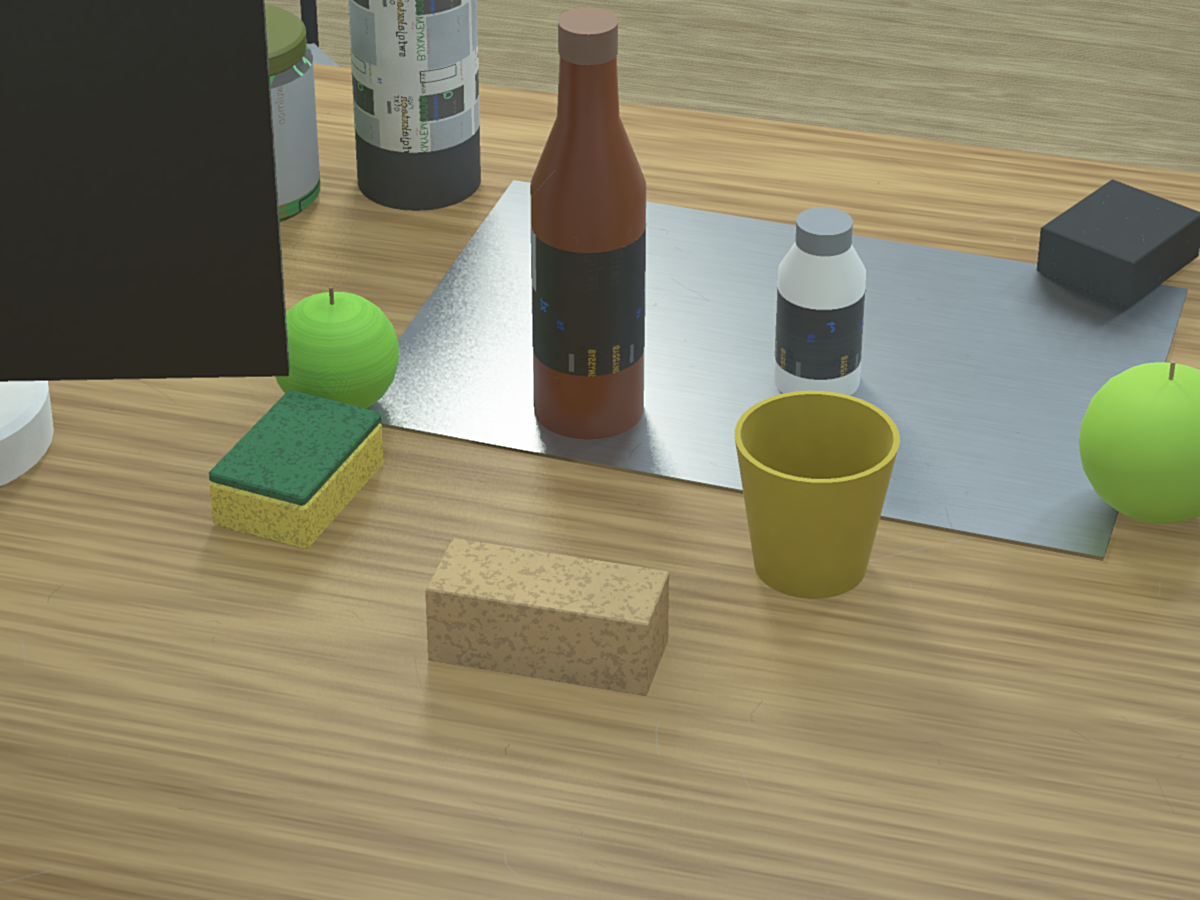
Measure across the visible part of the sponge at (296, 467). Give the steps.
Real size ≈ 6.4 cm
Endpoints: (252, 428), (342, 508)
Apparent size = √((342 - 252)² + (508 - 428)²) = 120 px
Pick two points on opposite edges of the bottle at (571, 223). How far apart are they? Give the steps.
Real size ≈ 5.9 cm
Endpoints: (531, 223), (645, 223)
Apparent size = 645 - 531 = 114 px
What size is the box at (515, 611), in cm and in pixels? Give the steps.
Real size ≈ 11.7 cm
Endpoints: (426, 597), (667, 635)
Apparent size = √((667 - 426)² + (635 - 597)²) = 244 px
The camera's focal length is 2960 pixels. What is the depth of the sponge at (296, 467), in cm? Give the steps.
Depth = focal length × real size / apparent size = 2960 × 6.4 / 120 = 157.9 cm
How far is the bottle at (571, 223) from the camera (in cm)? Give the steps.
Depth = focal length × real size / apparent size = 2960 × 5.9 / 114 = 153.2 cm
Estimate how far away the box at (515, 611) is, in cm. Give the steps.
Depth = focal length × real size / apparent size = 2960 × 11.7 / 244 = 141.9 cm
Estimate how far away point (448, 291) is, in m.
1.707
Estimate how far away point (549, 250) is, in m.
1.524
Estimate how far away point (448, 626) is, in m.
1.412
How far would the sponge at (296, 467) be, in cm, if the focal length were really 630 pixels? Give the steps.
Depth = focal length × real size / apparent size = 630 × 6.4 / 120 = 33.6 cm
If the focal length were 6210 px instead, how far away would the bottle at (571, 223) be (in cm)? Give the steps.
Depth = focal length × real size / apparent size = 6210 × 5.9 / 114 = 321.4 cm
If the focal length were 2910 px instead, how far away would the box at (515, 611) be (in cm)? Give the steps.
Depth = focal length × real size / apparent size = 2910 × 11.7 / 244 = 139.5 cm
